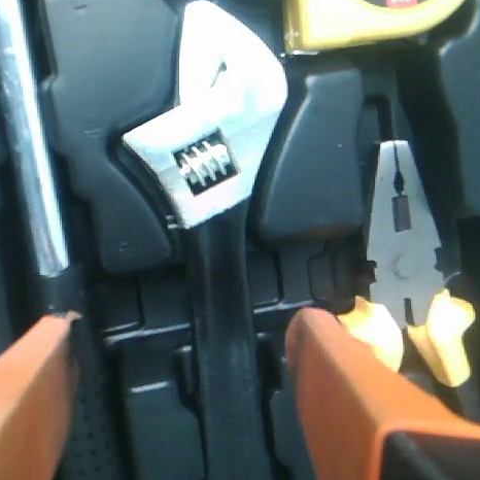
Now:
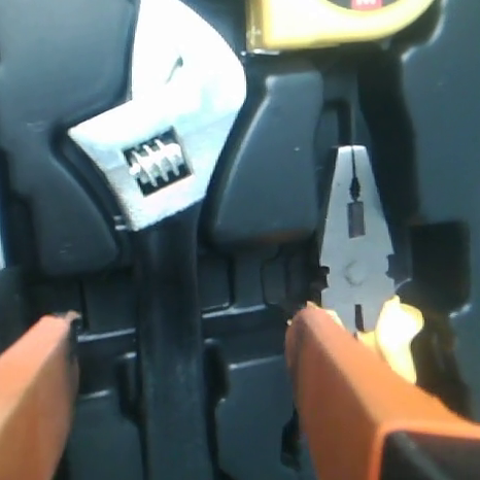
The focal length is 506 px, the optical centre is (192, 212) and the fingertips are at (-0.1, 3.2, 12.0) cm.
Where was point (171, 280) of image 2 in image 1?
[221, 276]
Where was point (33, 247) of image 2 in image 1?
[94, 246]
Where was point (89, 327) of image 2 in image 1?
[145, 322]
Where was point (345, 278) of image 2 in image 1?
[393, 272]
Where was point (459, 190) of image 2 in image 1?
out of view
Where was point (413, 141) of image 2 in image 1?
[455, 133]
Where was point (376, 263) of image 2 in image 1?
[423, 256]
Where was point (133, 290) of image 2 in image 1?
[186, 287]
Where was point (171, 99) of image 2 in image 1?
[216, 102]
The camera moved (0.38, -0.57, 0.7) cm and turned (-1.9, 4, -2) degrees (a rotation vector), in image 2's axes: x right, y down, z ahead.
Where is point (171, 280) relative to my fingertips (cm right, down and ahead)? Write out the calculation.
Match in image 1: (221, 276)
Lens distortion: small
Without the rotation = (221, 276) rotated by (1.9, -4, 2) degrees = (184, 259)
Parallax in y = 259 - 280 = -21 px
Pixels from centre = 259 - 212 = 47 px
Depth = (focal length * move down - pixels from centre * move ahead) / parallax = (506 * (-0.57) - 47 * 0.7) / (-21) = (-288.42 - 32.9) / (-21) = -321.32 / (-21) = 15.3 cm
Right of the camera = (x - centre x) * depth / focal length = (171 - 192) * 15.3 / 506 = -0.6 cm
Down from the camera = (y - centre y) * depth / focal length = (280 - 212) * 15.3 / 506 = 2.1 cm
From the fingertips = (right, down, depth) - fingertips = (-0.6, 2.1, 15.3) - (-0.1, 3.2, 12.0) = (-0.5, -1.1, 3.3) cm
Would closing now pinch that exact spot? no
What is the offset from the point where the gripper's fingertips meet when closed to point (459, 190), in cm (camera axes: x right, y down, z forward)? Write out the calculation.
Match in image 1: out of view, so can't triangulate
Depth by eye ≈ 15.7 cm
Right of the camera = (x - centre x) * depth / focal length = (459 - 192) * 15.7 / 506 = 8.3 cm
Down from the camera = (y - centre y) * depth / focal length = (190 - 212) * 15.7 / 506 = -0.7 cm
From the fingertips = (right, down, depth) - fingertips = (8.3, -0.7, 15.7) - (-0.1, 3.2, 12.0) = (8.4, -3.9, 3.7) cm
Would closing now pinch that exact spot? no
